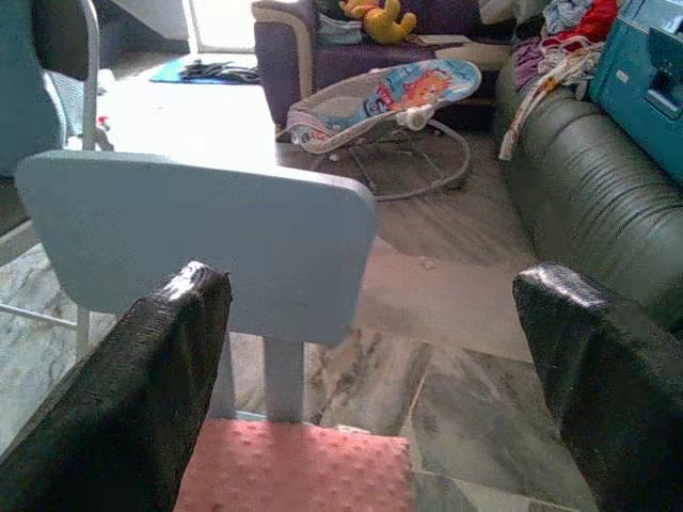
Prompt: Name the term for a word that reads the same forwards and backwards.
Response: A palindrome

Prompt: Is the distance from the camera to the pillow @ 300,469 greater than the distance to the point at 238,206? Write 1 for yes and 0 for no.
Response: 1

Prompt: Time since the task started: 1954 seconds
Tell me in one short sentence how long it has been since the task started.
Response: It has been 1954 seconds since the task started.

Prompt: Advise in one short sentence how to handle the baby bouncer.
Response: Make sure it is empty, then lift it by its sturdy frame rather than by the fabric.

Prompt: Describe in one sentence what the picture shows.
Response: Between two black gripper fingers is a small pale chair with a pink bumpy seat, in a living room with sofas, a baby bouncer, a yellow plush toy and a teal case.

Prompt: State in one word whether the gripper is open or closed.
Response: Open

